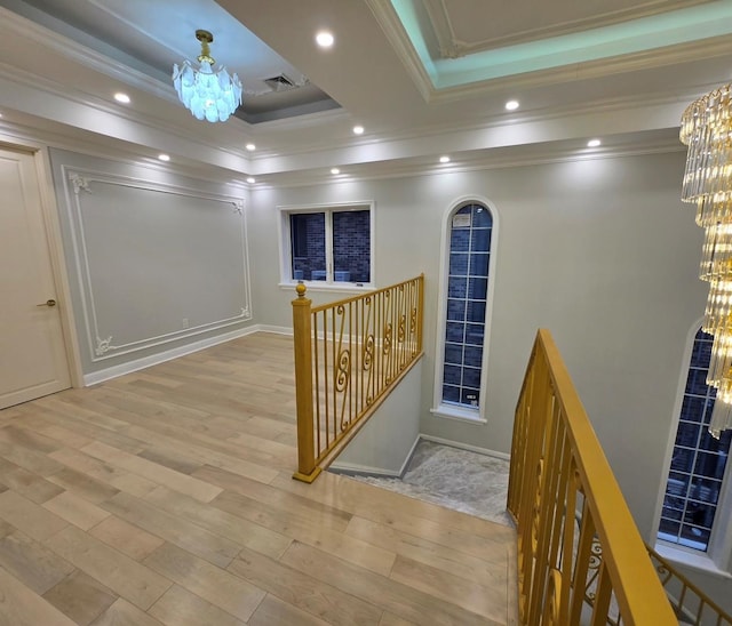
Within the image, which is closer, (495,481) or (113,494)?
(113,494)

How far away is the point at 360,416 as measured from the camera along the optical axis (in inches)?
111

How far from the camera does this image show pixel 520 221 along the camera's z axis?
12.8 ft

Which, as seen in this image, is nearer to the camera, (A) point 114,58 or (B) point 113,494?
(B) point 113,494

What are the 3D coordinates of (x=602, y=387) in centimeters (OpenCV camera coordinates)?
(272, 86, 382)

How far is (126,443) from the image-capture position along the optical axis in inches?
96.1

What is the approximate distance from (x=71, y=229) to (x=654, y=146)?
5.75 meters

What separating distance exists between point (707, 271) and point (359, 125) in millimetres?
3164

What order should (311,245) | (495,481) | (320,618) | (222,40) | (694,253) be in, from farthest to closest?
(311,245) > (495,481) > (694,253) > (222,40) > (320,618)

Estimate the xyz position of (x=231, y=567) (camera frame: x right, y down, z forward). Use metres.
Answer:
(-0.62, 1.18, 1.53)

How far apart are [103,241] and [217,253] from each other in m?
1.47

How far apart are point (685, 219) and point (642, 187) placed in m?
0.51

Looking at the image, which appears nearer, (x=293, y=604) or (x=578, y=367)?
(x=293, y=604)

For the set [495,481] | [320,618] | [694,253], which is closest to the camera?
[320,618]

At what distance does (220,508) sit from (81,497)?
83 centimetres

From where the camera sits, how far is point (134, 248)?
12.2 ft

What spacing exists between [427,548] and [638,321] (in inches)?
136

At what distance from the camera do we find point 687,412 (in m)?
3.63

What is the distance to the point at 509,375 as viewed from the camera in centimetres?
421

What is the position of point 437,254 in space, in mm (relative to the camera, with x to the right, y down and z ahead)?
(930, -767, 4312)

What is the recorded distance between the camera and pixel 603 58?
7.96 ft

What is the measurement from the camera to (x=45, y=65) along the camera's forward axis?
2.41 m

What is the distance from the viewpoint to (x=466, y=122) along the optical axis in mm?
3385
